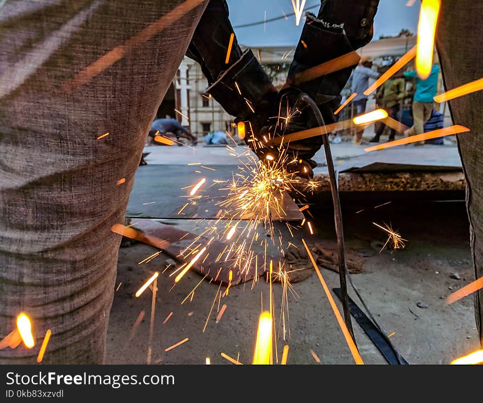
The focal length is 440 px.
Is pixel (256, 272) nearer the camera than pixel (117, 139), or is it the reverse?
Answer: Pixel (117, 139).
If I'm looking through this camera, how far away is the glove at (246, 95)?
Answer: Around 99.4 centimeters.
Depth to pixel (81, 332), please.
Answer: Around 53.1 centimeters.
